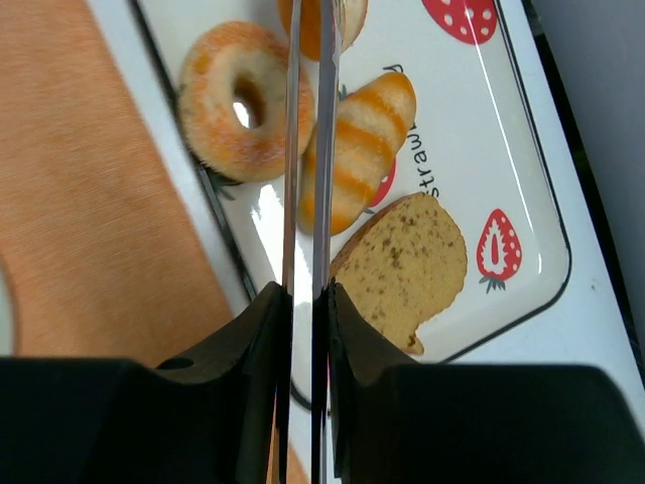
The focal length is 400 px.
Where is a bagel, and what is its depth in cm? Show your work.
Position in the image: (238, 61)
Opposite edges: (230, 178), (234, 21)
Apparent size = √((234 - 230)² + (178 - 21)²) = 157 px
Real size ≈ 9.3 cm
Depth = focal length · real size / apparent size = 400 · 9.3 / 157 = 23.7 cm
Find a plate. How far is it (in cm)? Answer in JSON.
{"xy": [469, 153], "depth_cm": 32.0}
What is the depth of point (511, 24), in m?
0.325
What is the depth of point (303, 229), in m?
0.276
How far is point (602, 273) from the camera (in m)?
0.374
